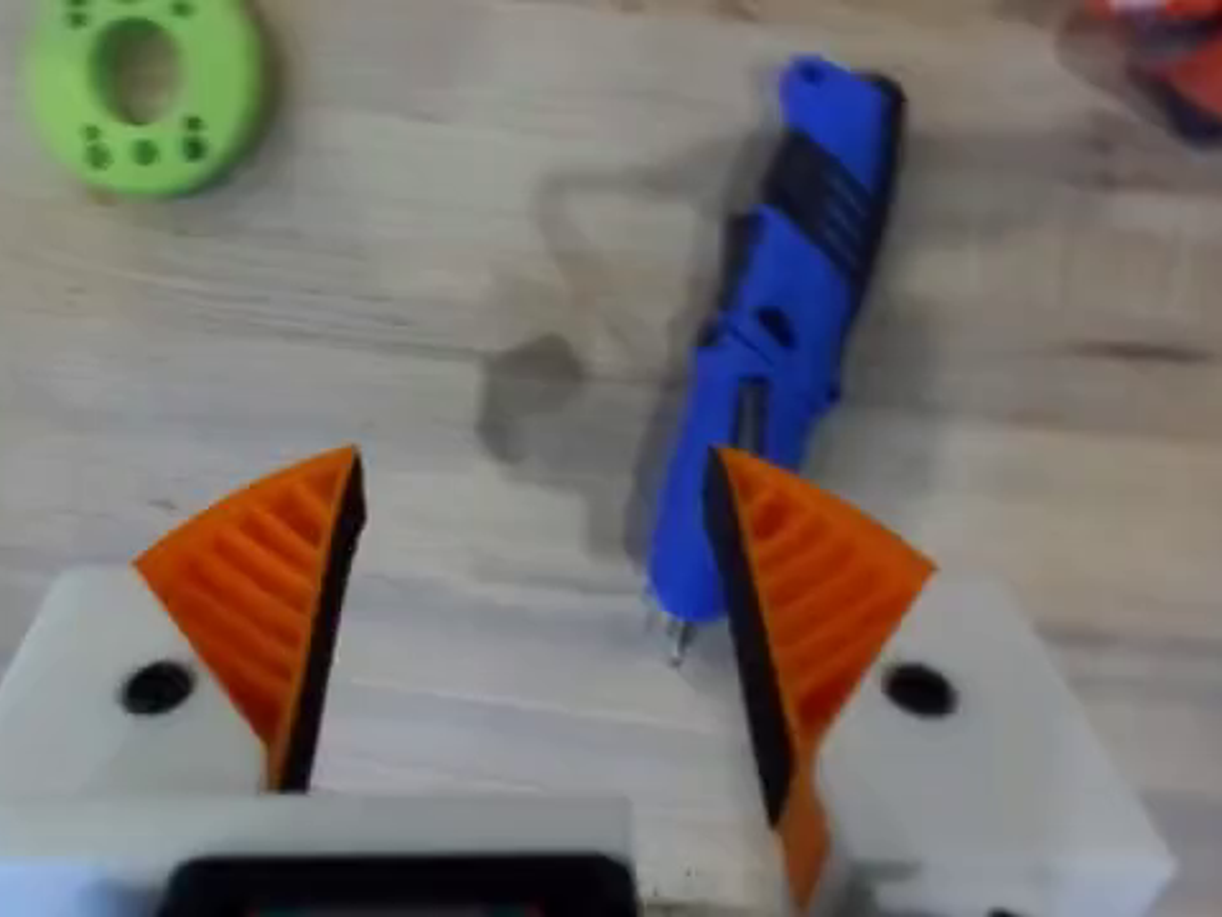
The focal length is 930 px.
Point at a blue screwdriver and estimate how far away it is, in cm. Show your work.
Position in the image: (782, 304)
Edges: (693, 625), (852, 69)
Apparent span = √((852 - 693)² + (625 - 69)²) = 578 px
True span ≈ 20.0 cm
Distance = focal length × true span / apparent span = 930 × 20.0 / 578 = 32.2 cm
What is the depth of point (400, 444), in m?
0.382
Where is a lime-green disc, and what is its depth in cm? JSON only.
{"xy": [148, 92], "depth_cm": 36.1}
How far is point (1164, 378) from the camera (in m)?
0.348
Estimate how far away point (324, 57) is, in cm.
35.4
